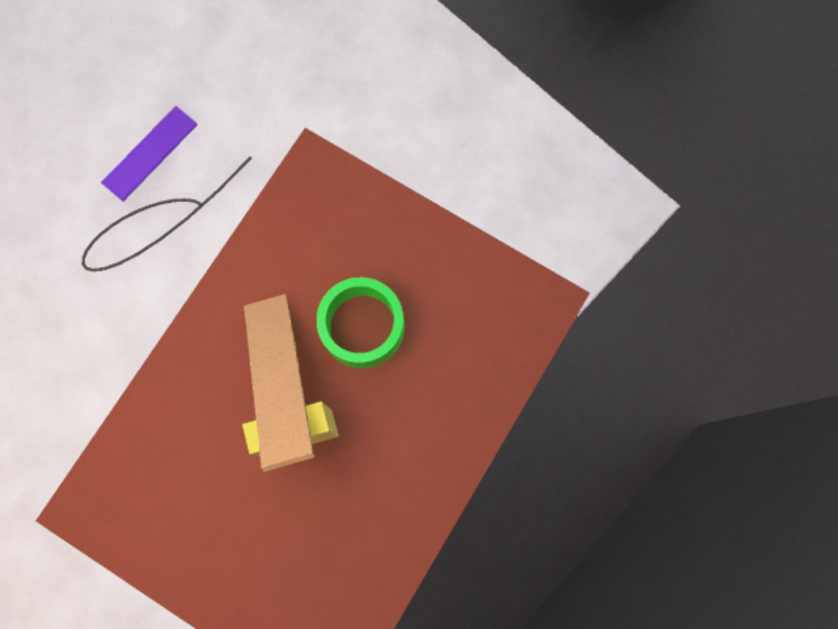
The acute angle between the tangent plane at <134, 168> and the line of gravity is 90°.
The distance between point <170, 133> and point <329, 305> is 30cm.
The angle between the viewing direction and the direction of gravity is 12°.
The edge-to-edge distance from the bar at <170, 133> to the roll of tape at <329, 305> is 27cm.
